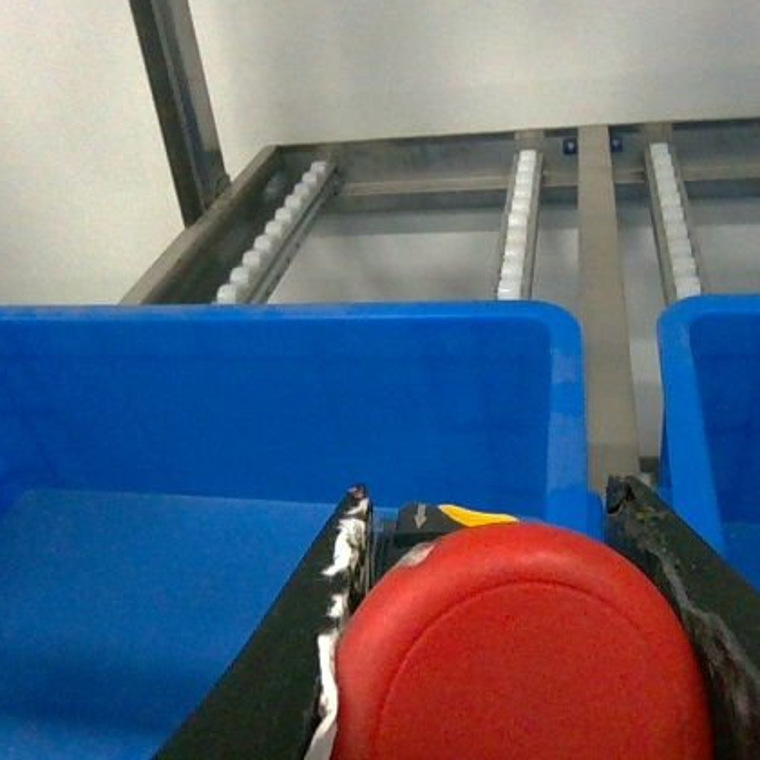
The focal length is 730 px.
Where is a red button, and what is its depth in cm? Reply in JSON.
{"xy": [522, 654], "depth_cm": 6.6}
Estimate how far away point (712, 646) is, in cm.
6.7
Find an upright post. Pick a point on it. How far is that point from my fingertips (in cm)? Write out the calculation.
Where the fingertips would meet: at (491, 506), depth ≈ 10.0 cm
Upright post: at (169, 55), depth ≈ 81.5 cm
Ahead = object depth − fingertip depth = 81.5 − 10.0 = 71.5 cm
Right of the fingertips ≈ -30.0 cm
Down from the fingertips ≈ -34.6 cm
Straight-line distance = √(ahead² + right² + down²) = √(71.5² + (-30.0)² + (-34.6)²) = 84.9 cm
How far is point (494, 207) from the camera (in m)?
0.971
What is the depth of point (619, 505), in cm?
9.4
